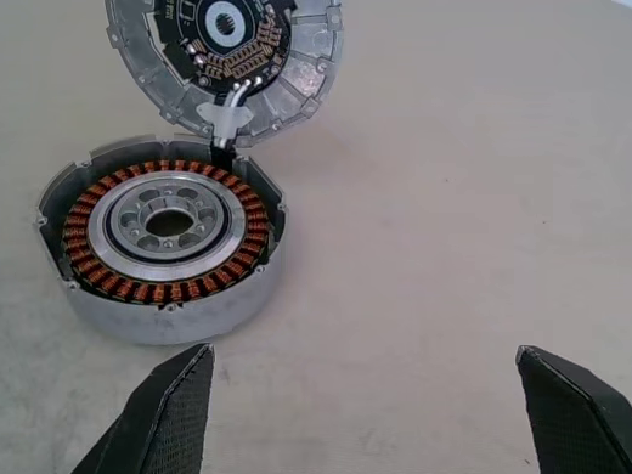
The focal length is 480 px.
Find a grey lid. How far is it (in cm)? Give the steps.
Pixel: (291, 97)
Opposite edges: (131, 74), (336, 74)
Apparent size = 336 - 131 = 205 px
True size ≈ 8.1 cm
Distance = focal length * true size / apparent size = 480 * 8.1 / 205 = 19.0 cm
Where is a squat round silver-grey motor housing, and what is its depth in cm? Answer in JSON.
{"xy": [162, 230], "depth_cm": 19.3}
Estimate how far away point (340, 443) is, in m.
0.17
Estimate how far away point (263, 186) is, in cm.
20.7
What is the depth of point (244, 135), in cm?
20.4
